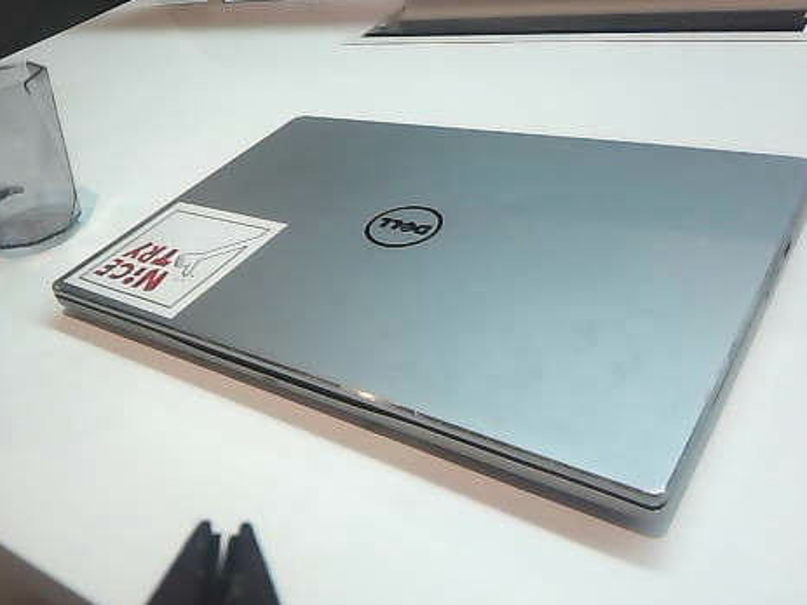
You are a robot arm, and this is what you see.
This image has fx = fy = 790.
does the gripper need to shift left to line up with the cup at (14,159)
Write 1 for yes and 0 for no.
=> 1
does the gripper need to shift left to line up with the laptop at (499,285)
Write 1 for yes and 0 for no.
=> 0
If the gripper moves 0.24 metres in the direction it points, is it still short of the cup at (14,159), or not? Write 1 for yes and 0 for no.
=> 1
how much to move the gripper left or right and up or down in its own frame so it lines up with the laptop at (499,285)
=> 91 millimetres right and 113 millimetres down
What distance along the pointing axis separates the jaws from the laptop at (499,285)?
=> 225 millimetres
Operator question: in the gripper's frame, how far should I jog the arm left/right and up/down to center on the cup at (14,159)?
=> 176 millimetres left and 129 millimetres down
